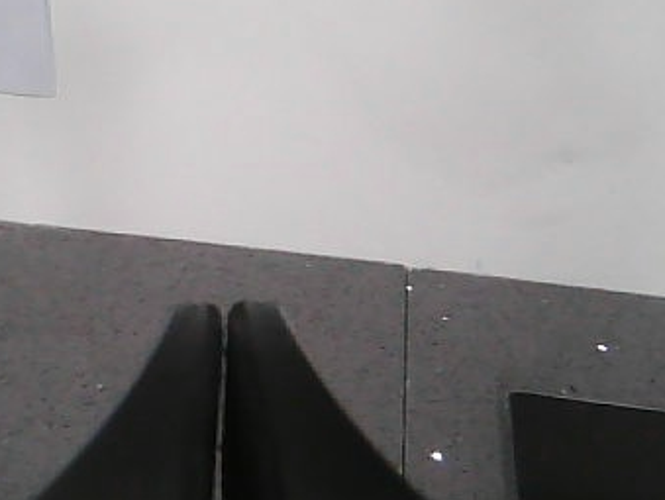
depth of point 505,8 Around 55.6 cm.
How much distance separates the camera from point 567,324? 64.8 cm from the camera.
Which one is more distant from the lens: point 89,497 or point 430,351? Point 430,351, by depth.
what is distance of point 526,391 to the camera 60.3 cm, roughly.
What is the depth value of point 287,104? Around 61.1 cm.
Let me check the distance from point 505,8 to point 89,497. approx 51.8 cm
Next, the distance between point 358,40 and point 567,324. ~22.7 cm
